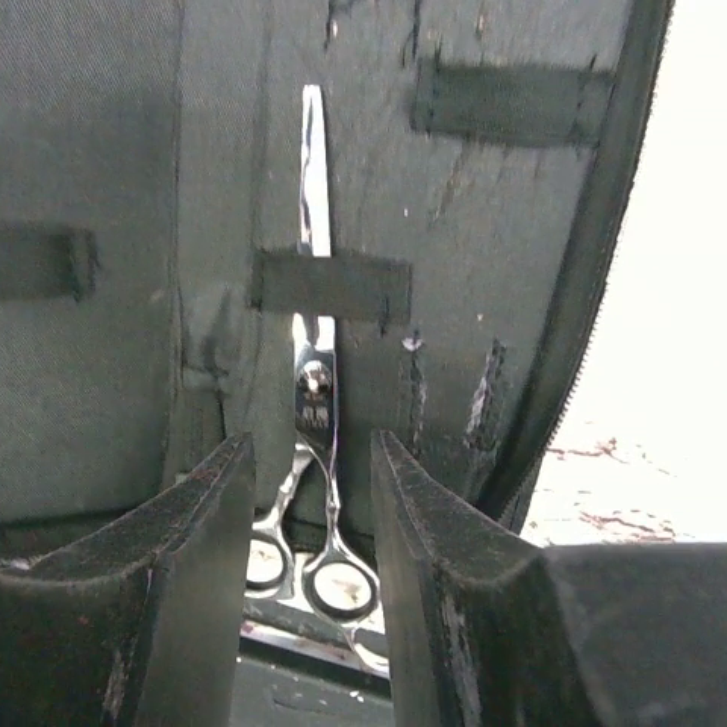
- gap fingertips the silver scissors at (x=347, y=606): 7.0 cm
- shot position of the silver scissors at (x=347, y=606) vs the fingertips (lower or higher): lower
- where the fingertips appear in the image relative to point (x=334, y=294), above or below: below
